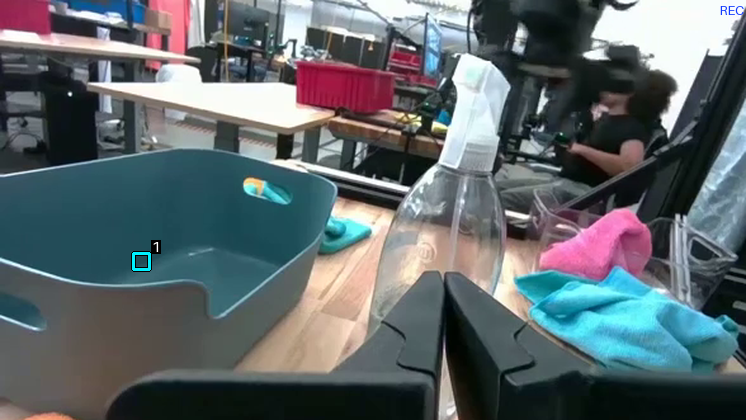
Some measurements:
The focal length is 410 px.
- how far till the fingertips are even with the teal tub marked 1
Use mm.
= 271
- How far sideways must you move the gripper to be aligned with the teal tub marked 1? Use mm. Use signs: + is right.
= -278
